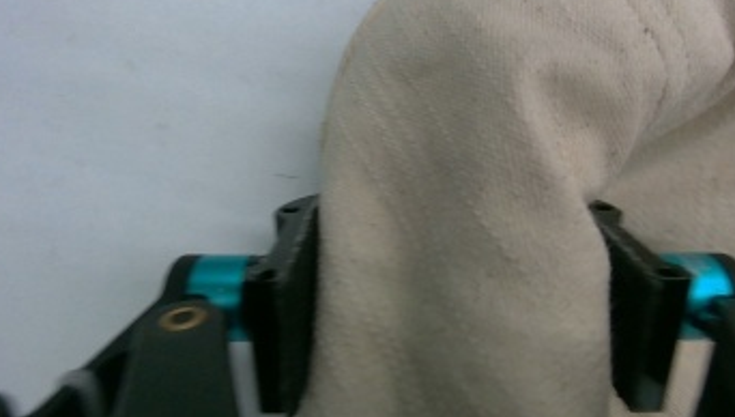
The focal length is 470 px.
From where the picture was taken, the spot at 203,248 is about 11 cm away.
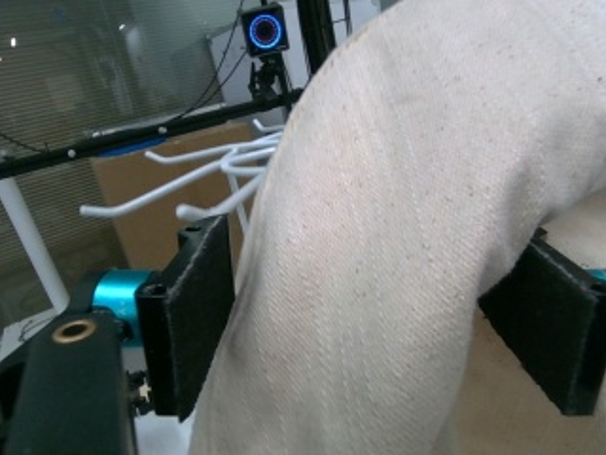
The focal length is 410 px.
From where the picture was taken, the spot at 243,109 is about 136 cm away.
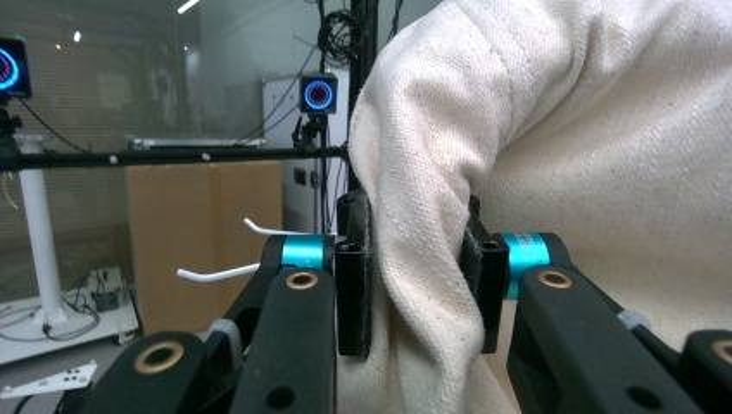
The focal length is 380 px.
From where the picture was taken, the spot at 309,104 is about 126 cm away.
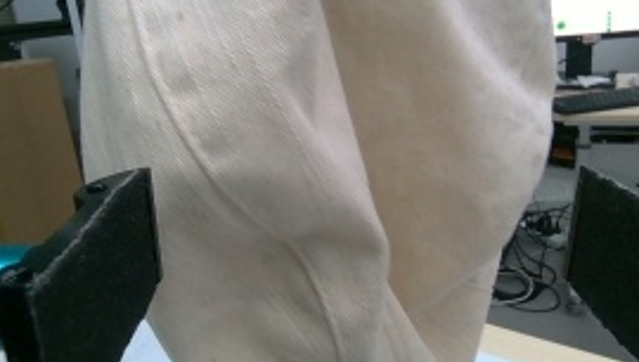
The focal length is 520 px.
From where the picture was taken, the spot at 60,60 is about 224 cm away.
